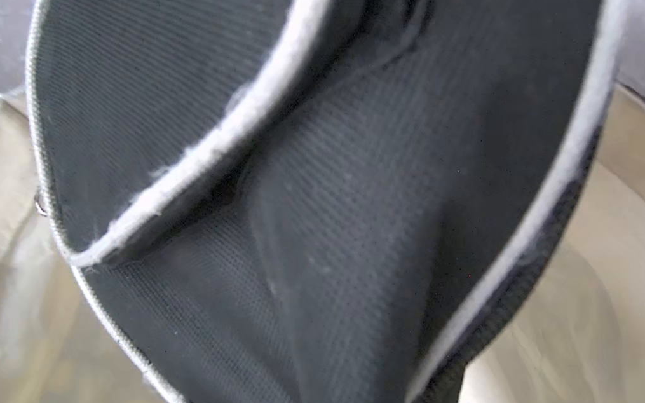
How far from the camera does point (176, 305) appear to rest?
0.11 meters

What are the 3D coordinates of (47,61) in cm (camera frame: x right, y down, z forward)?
(-8.1, -3.8, 13.3)

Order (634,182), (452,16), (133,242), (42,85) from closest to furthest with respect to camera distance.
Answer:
(452,16)
(133,242)
(42,85)
(634,182)

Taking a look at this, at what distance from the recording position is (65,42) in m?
0.12

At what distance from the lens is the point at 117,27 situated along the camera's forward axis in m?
0.10

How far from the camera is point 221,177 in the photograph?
74 millimetres

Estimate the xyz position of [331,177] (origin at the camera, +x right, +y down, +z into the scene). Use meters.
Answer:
(0.001, -0.003, 0.061)

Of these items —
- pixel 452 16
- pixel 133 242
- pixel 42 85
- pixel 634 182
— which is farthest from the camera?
pixel 634 182

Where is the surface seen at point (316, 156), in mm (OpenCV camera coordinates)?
(-1, -6, 62)

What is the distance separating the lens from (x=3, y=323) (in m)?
0.21

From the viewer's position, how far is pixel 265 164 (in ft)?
0.22

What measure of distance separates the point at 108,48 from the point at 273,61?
0.06m

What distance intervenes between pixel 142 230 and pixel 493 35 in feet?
0.25

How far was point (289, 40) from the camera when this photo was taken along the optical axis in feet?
0.19

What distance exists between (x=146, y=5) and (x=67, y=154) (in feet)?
0.19

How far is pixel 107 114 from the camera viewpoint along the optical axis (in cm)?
10.3

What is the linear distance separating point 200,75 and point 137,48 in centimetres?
2.8

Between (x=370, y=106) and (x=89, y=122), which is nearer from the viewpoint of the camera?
(x=370, y=106)

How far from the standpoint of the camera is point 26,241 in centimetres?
22.5

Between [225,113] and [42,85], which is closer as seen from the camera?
[225,113]

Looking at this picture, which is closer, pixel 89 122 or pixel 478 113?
pixel 478 113

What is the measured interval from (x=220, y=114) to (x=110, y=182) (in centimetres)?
4.8

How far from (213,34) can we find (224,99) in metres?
0.01
